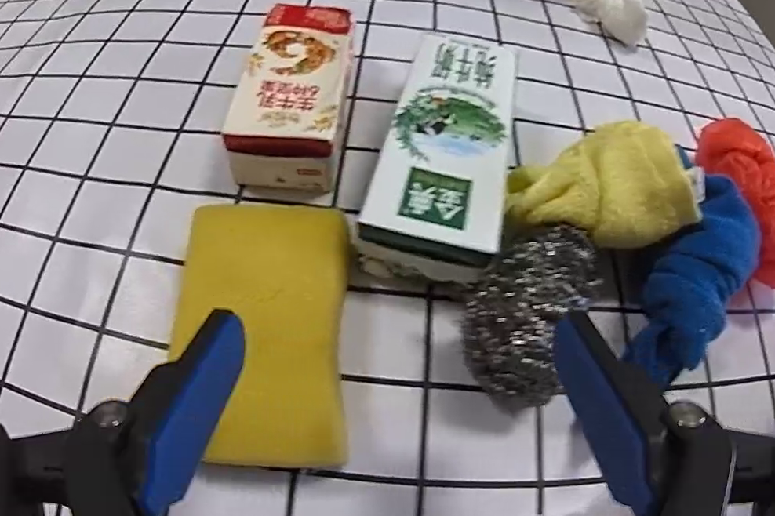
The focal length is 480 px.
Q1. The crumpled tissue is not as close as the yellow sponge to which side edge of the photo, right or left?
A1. Left

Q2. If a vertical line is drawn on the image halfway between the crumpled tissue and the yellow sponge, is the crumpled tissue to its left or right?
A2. Right

